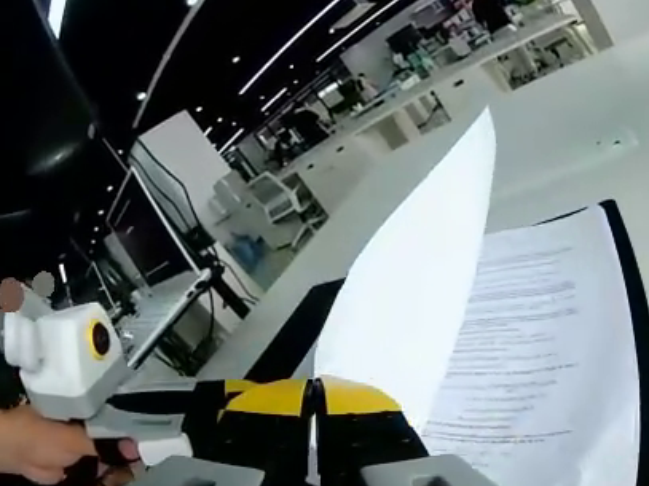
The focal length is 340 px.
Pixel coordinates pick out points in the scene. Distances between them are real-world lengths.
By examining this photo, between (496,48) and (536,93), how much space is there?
1.815 meters

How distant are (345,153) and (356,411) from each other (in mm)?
2703

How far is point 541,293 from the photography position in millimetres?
242

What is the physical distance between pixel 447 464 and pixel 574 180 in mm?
416

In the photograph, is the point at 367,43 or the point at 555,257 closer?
the point at 555,257

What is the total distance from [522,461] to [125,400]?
0.258 meters

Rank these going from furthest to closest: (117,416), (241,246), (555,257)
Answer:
(241,246)
(555,257)
(117,416)

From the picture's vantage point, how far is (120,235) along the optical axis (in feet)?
2.463

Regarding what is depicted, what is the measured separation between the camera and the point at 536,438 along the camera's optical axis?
0.147m

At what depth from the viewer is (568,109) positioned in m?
0.486

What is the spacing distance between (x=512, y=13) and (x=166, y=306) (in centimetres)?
510.8

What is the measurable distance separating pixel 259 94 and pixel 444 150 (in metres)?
5.386

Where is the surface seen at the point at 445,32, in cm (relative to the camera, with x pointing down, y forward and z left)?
(-307.2, 402.2, -183.1)

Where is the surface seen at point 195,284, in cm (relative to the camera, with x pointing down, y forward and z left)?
(7.7, 57.7, 23.4)

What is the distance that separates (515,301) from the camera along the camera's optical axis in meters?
0.255

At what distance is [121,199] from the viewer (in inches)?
25.08

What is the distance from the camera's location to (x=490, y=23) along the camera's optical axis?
3.247 m

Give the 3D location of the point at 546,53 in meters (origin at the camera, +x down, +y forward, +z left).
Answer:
(-2.286, 2.974, -2.766)

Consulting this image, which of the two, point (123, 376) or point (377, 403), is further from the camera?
point (123, 376)

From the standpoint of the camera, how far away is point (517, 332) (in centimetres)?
23.0

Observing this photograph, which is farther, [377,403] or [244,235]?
[244,235]

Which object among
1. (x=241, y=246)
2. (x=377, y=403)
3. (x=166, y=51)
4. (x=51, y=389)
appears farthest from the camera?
(x=241, y=246)

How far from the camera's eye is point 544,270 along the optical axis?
260 mm
